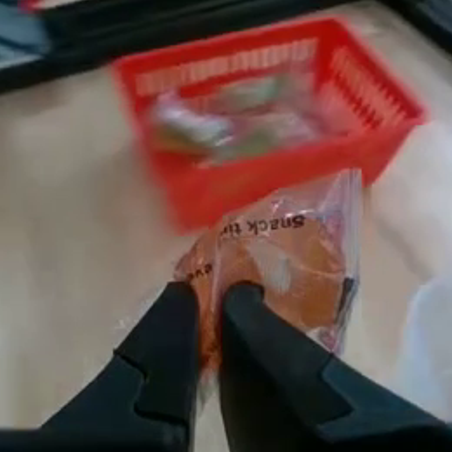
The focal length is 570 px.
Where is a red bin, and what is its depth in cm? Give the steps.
Position in the image: (369, 110)
Endpoints: (141, 147), (397, 81)
Apparent span = √((397 − 141)² + (147 − 81)²) = 264 px
Actual span ≈ 15.0 cm
Distance from the camera = focal length × actual span / apparent span = 570 × 15.0 / 264 = 32.4 cm
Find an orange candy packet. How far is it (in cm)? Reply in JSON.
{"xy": [280, 245], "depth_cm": 11.0}
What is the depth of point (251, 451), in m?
0.078
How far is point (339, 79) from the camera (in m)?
0.363
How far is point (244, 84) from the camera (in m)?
0.364
